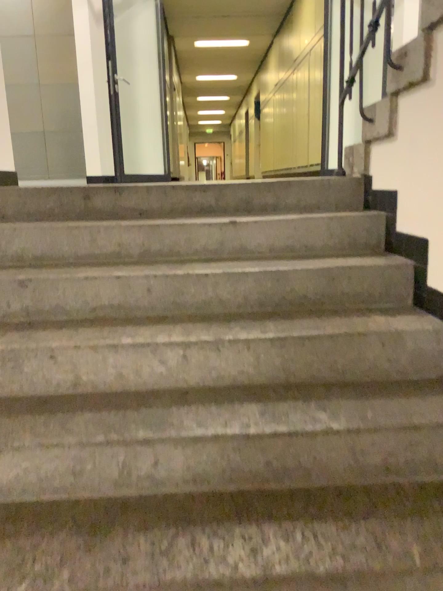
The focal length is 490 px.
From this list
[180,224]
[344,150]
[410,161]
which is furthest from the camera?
[344,150]

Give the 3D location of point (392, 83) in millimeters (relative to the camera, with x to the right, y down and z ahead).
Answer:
(633, -758, 1796)

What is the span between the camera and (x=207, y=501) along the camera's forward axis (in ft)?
3.87

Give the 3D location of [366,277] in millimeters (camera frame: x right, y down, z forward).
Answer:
(542, -44, 1804)

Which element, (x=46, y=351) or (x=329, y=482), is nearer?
(x=329, y=482)

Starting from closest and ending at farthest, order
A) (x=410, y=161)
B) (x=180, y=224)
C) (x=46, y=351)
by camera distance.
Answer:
(x=46, y=351)
(x=410, y=161)
(x=180, y=224)

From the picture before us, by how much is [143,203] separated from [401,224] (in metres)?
1.10

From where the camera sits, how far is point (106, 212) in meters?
2.21

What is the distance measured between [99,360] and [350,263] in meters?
0.95

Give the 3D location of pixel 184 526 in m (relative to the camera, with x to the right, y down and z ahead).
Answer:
(-0.08, 0.56, 1.14)

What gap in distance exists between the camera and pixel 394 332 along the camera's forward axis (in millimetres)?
1610

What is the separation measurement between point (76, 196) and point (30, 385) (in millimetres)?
1105

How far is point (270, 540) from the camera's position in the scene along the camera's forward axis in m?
1.11

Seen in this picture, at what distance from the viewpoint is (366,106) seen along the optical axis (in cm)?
205

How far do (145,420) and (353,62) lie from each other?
1.75 m

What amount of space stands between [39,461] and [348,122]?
6.42ft

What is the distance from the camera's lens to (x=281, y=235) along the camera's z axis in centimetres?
201

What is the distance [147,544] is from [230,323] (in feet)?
2.37

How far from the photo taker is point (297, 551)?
1094mm

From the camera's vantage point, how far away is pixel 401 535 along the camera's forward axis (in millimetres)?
1079

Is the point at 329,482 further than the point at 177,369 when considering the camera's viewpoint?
No

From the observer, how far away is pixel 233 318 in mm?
1753

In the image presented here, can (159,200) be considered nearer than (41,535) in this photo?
No
